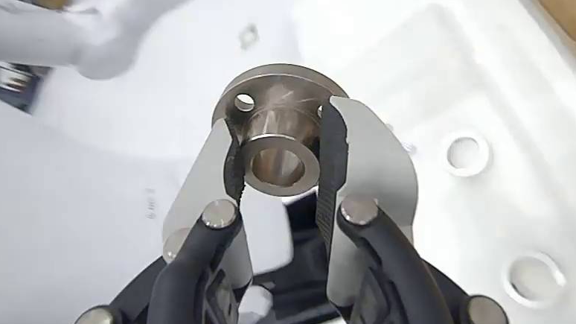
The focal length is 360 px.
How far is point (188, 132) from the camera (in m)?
2.104
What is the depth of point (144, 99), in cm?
263.7
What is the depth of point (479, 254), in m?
0.346
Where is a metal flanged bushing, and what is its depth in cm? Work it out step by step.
Pixel: (272, 104)
Edge pixels: (252, 187), (292, 65)
Span in pixels = √((292 - 252)² + (187 - 65)²) = 128 px
Actual span ≈ 4.8 cm
Distance = focal length · actual span / span in pixels = 360 · 4.8 / 128 = 13.5 cm
